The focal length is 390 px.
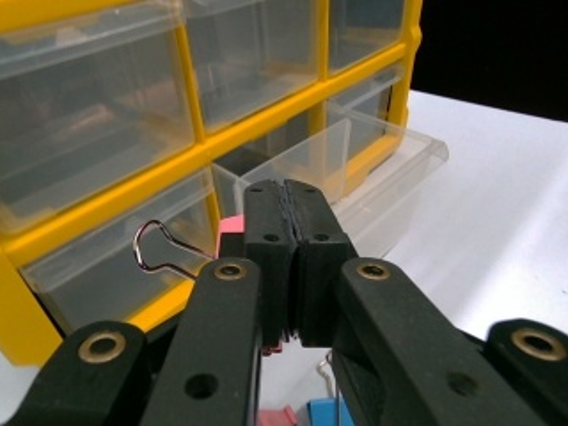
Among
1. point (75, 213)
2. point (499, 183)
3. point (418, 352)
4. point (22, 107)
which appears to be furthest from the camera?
point (499, 183)

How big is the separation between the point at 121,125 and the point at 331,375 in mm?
189

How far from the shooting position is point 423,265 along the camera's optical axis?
0.313 m

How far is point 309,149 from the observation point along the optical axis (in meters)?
0.278

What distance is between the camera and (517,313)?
0.910 ft

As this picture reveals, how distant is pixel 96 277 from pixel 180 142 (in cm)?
9.1

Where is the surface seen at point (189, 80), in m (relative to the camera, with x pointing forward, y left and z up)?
(0.206, 0.052, 0.072)

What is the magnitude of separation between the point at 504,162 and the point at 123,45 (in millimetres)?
400

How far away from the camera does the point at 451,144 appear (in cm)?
46.0

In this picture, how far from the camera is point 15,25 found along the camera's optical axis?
0.445 feet

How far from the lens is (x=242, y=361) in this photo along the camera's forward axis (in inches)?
2.17

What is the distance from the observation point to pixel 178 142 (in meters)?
0.219

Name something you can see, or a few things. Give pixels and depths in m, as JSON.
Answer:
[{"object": "pink binder clip", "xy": [231, 224], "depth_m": 0.120}]

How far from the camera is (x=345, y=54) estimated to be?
0.309 m

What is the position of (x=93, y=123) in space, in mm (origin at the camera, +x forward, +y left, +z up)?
(177, 91, 43)

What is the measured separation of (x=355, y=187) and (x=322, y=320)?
24.1 centimetres

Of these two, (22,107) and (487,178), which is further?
(487,178)

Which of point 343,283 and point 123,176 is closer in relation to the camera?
point 343,283
